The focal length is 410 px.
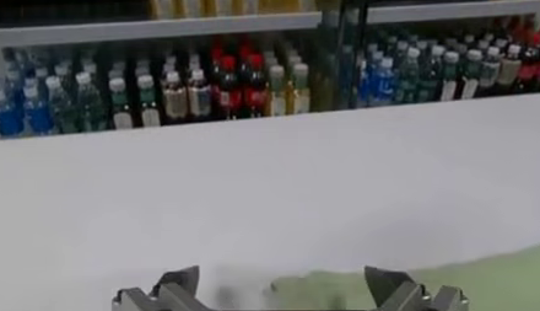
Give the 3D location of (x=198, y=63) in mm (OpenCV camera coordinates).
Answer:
(-206, -261, 1164)

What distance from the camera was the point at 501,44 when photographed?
1335mm

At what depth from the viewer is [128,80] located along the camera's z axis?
1.12 metres

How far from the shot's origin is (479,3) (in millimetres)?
1175

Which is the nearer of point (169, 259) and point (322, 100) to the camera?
point (169, 259)

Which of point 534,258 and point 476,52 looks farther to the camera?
point 476,52

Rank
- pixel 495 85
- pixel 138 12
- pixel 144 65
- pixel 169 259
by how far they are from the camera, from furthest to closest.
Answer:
pixel 495 85 → pixel 144 65 → pixel 138 12 → pixel 169 259

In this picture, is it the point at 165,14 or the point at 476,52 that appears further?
the point at 476,52

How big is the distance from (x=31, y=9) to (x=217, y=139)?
829 millimetres

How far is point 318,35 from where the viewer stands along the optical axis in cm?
113.7

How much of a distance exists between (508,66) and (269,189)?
4.199 feet

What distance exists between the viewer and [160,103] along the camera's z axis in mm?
1137

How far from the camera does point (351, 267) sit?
0.843 feet

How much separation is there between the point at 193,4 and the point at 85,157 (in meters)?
0.77

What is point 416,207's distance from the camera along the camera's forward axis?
308mm

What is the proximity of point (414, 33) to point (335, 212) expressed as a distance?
124.5 cm

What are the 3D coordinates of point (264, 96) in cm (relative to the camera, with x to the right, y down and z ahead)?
(-1.7, -16.7, 117.0)

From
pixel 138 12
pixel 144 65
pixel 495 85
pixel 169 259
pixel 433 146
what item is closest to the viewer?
pixel 169 259

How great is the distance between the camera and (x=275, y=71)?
3.769ft

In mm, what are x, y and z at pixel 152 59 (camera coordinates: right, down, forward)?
(-348, -282, 1204)

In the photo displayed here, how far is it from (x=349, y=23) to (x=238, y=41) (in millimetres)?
361

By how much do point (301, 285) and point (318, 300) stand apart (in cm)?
1.4

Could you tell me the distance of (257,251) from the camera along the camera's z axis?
0.27 meters
